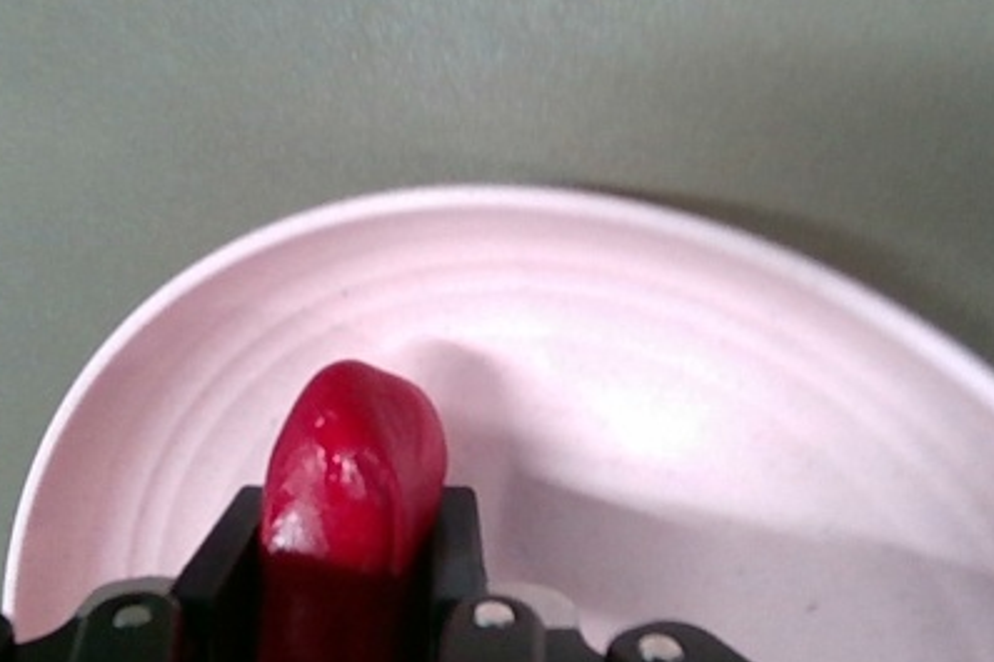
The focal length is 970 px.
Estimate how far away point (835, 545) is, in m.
0.140
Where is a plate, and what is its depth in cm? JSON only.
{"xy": [705, 430], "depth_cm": 14.5}
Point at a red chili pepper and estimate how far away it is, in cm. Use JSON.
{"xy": [355, 478], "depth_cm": 12.7}
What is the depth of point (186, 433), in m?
0.171
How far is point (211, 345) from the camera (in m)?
0.162
